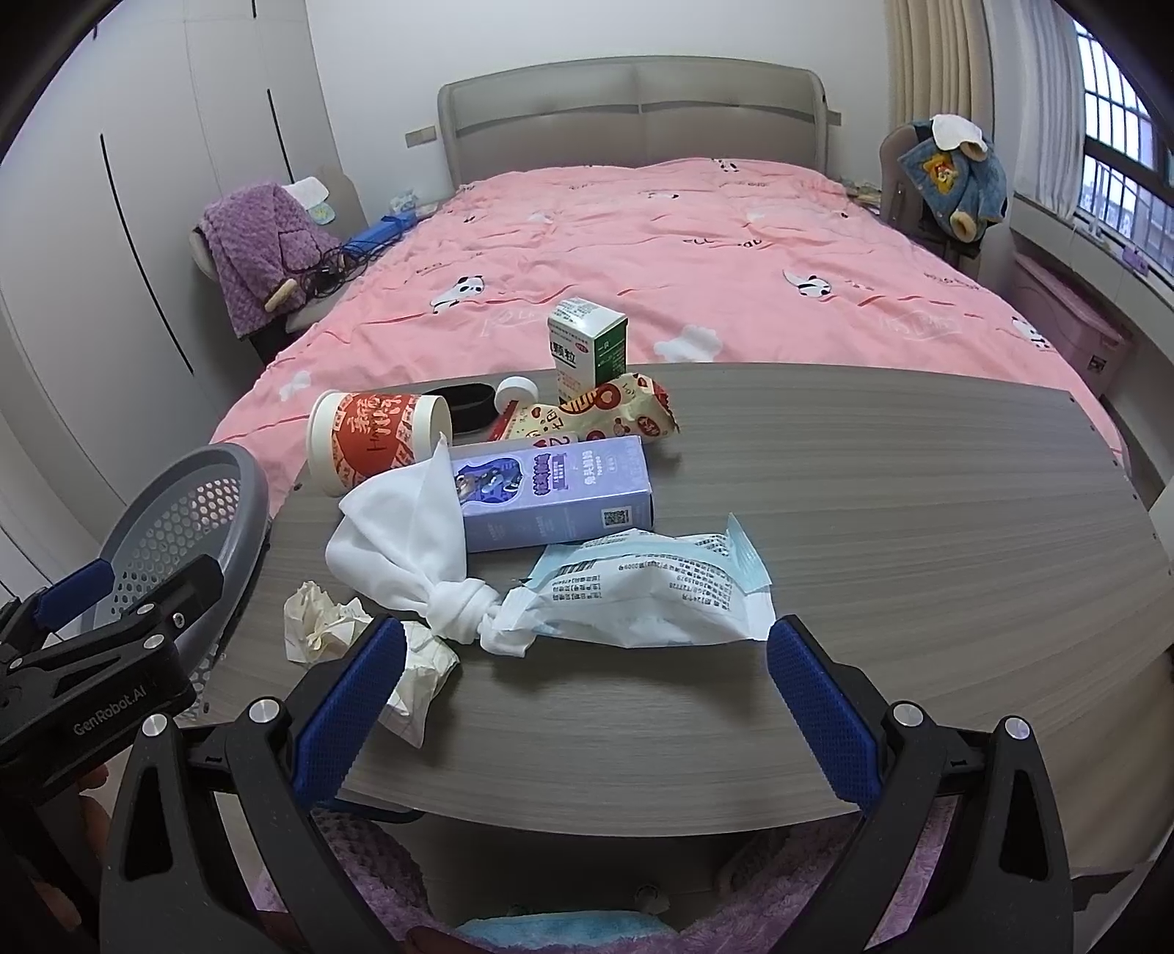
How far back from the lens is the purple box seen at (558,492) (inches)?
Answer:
Close to 8.8 inches.
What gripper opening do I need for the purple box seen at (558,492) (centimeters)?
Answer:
That'd be about 5.1 centimeters.
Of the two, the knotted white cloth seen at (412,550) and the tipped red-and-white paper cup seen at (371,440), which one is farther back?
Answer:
The tipped red-and-white paper cup sits farther back.
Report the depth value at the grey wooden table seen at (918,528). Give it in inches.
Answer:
I'd estimate 8.4 inches.
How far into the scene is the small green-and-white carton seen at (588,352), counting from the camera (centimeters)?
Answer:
I'd estimate 24.3 centimeters.
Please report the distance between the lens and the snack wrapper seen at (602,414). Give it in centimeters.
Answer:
Maybe 26.2 centimeters.
